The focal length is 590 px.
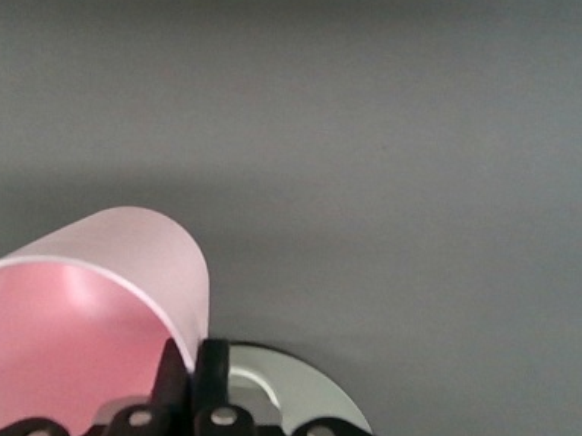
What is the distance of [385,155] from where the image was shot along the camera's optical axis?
1.615 feet

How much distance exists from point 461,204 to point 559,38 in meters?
0.151

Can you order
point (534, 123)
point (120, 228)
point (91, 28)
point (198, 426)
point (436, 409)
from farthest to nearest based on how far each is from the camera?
1. point (436, 409)
2. point (534, 123)
3. point (91, 28)
4. point (120, 228)
5. point (198, 426)

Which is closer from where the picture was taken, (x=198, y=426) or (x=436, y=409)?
(x=198, y=426)

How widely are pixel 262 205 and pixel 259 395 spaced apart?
0.161 metres

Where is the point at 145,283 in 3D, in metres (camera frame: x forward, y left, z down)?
(0.137, 0.034, 0.015)

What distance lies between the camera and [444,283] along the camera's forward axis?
522 millimetres

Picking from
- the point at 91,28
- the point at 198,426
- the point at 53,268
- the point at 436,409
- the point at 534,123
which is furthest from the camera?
the point at 436,409

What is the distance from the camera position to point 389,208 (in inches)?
19.81

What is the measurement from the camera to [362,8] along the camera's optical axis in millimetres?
463

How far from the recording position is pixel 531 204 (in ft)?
1.672

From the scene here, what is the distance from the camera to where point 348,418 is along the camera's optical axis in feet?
1.633

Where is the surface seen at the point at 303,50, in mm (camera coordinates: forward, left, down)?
(467, -9, -134)

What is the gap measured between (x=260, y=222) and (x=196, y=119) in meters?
0.102

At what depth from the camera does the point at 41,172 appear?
1.563 ft

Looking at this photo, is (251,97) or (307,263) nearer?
(251,97)

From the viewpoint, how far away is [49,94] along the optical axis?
1.513 feet

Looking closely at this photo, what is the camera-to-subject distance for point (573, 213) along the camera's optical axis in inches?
20.22

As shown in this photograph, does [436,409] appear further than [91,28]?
Yes

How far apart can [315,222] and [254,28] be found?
16.8 cm

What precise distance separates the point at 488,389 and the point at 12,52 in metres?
0.500

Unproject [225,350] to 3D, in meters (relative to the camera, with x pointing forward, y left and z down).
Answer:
(0.156, 0.017, 0.035)

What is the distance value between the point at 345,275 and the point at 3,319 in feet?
1.206
